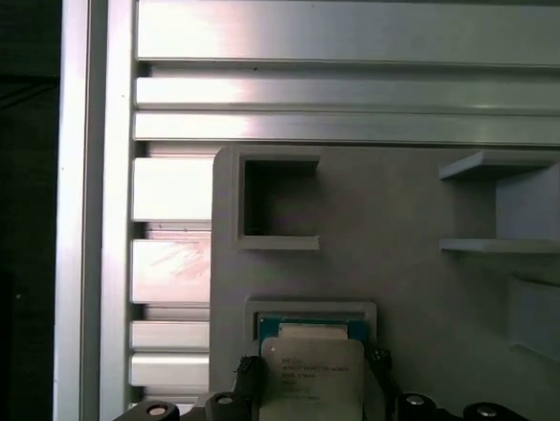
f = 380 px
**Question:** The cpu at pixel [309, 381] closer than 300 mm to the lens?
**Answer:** Yes

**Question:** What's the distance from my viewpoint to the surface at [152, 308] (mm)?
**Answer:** It's roughly 187 mm from the lens.

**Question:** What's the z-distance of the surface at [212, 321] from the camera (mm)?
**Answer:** Looks like 176 mm.

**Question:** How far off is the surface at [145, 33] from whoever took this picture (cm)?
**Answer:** Looks like 19.1 cm.

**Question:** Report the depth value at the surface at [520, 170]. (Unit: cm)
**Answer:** Roughly 15.1 cm from the viewpoint.

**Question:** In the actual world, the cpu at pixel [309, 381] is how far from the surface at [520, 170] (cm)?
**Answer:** It comes to 12.1 cm.

